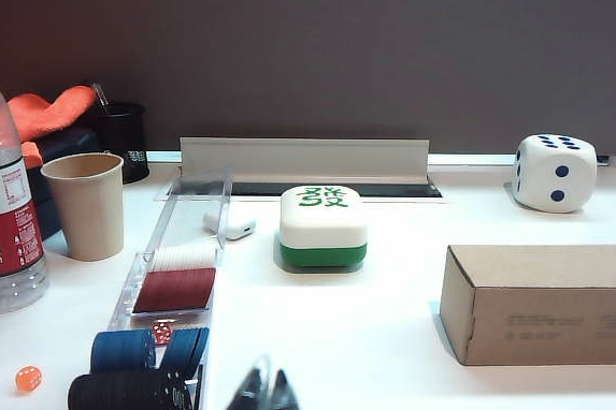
Operator: How much reach is still needed along the approach axis to get level with the brown cardboard box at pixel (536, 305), in meters? Return JSON.
Robot: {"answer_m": 0.201}
Operator: The brown cardboard box on the left side of the tool? Return JSON.
Robot: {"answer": false}
